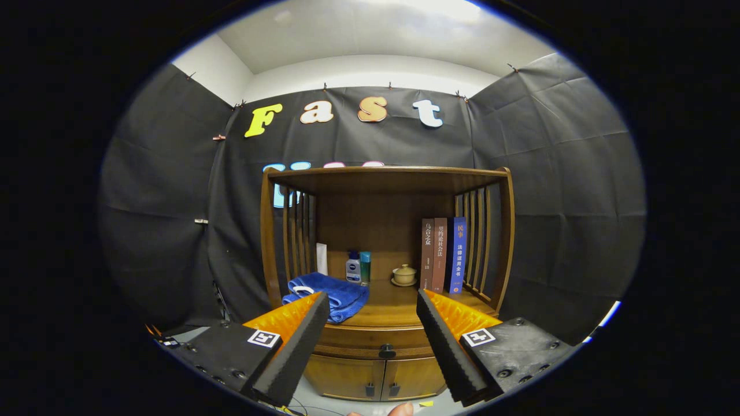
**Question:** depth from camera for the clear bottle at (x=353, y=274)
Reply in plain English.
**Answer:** The clear bottle at (x=353, y=274) appears at a camera distance of 0.662 metres.

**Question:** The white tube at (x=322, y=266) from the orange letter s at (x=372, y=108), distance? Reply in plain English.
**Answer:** The white tube at (x=322, y=266) and the orange letter s at (x=372, y=108) sit about 1.160 metres from each other.

